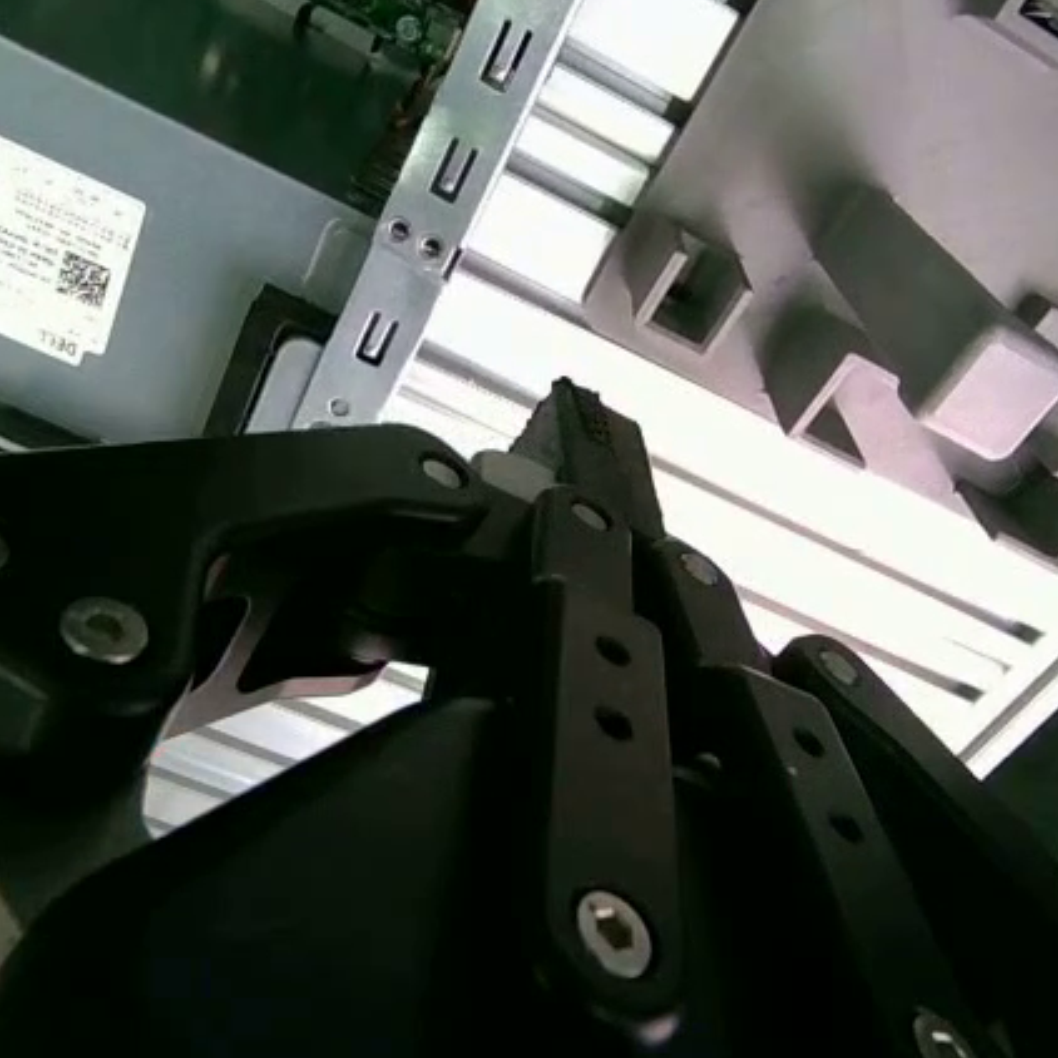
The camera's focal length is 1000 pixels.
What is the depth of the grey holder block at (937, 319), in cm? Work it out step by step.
True size ≈ 2.9 cm
Edges: (892, 369), (974, 280)
Apparent size = √((974 - 892)² + (369 - 280)²) = 121 px
Distance from the camera = focal length × true size / apparent size = 1000 × 2.9 / 121 = 24.0 cm
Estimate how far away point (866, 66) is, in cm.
32.1
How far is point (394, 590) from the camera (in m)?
0.111
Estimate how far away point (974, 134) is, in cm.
33.0
